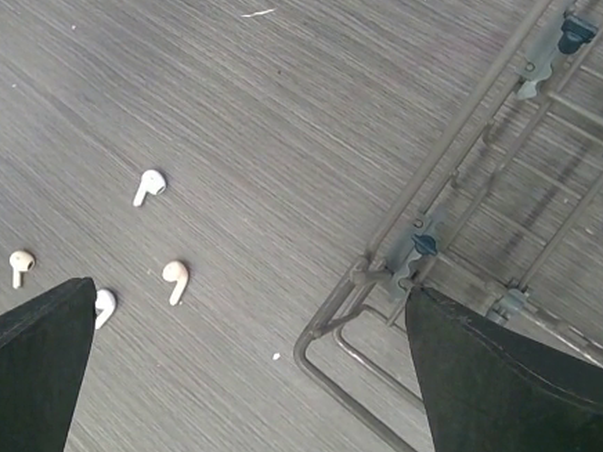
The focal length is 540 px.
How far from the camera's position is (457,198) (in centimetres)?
34.3

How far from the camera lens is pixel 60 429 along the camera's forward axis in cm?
12.0

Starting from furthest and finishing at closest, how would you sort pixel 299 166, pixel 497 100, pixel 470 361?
pixel 299 166 > pixel 497 100 > pixel 470 361

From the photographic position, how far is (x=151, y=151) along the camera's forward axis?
39.9 cm

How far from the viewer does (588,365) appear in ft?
0.303

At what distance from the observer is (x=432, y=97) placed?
349 millimetres

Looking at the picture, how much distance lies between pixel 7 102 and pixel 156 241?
0.187 meters

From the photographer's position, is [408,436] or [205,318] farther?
[205,318]

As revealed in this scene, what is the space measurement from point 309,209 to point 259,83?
0.096 m

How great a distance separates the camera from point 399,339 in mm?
347

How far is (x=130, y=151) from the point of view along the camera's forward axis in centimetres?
40.4

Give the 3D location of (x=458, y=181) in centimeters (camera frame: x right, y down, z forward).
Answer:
(9.6, -2.7, 34.3)

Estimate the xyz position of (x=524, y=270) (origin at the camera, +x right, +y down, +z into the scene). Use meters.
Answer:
(0.131, 0.026, 0.330)

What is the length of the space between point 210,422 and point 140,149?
0.206 metres

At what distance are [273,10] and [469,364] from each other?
329 mm

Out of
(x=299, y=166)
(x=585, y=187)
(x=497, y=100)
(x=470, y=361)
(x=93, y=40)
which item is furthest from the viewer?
(x=93, y=40)

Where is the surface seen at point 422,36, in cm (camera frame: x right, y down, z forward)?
(7.6, -12.1, 35.2)

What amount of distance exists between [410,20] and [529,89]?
0.123 metres

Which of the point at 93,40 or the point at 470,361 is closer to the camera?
the point at 470,361

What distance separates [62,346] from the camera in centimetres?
12.1

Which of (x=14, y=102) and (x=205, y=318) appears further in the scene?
(x=14, y=102)

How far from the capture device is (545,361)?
0.093 metres

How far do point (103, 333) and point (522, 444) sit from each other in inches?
14.59
